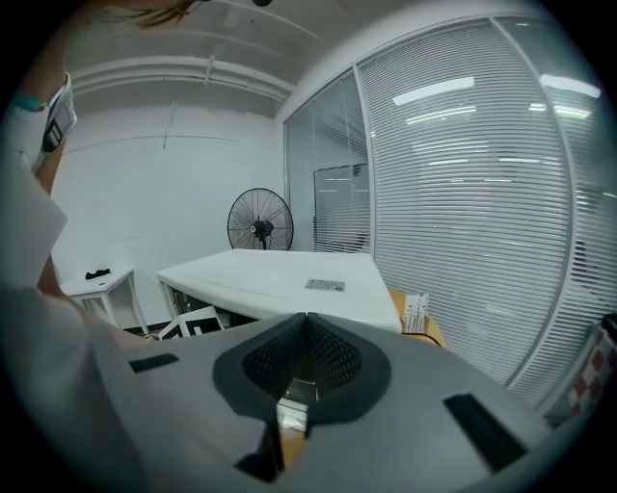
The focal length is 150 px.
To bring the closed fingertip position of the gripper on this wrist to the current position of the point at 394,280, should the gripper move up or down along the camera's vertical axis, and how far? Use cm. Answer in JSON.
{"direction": "down", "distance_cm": 18.1}

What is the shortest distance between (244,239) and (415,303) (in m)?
1.406

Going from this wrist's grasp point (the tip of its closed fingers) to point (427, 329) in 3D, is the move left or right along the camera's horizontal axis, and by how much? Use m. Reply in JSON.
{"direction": "right", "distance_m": 0.390}

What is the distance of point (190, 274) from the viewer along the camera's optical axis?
219 millimetres

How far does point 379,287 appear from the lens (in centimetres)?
17.3

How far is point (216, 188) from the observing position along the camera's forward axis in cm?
144.3

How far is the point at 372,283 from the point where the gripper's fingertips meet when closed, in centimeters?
12.1

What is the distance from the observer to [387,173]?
0.755 meters

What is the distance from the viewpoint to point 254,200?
134.6 cm

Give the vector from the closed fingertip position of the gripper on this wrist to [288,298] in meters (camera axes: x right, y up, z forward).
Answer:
(-0.017, -0.010, 0.051)

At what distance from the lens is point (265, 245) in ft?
4.750

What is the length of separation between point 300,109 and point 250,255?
1793 millimetres

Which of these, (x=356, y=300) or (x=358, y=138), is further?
(x=358, y=138)

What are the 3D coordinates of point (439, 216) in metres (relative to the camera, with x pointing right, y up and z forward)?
(0.638, 0.128, 0.578)

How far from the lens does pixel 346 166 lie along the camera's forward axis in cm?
102.4

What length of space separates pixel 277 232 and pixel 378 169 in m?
1.052

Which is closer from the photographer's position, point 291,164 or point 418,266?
point 418,266

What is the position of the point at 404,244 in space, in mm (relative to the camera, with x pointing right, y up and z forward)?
(529, -12, 736)

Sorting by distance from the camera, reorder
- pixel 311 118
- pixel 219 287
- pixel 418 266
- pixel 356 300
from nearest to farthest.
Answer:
pixel 356 300 < pixel 219 287 < pixel 418 266 < pixel 311 118

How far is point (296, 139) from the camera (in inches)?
57.79

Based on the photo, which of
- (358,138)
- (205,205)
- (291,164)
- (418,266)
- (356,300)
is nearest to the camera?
(356,300)

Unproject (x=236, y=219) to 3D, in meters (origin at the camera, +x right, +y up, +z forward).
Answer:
(-0.708, 0.221, 1.311)

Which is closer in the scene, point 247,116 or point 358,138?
point 358,138

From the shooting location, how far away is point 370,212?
0.874m

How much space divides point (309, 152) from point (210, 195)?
1182 millimetres

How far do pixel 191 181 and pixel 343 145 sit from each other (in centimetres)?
158.5

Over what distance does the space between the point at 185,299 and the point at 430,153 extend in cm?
110.0
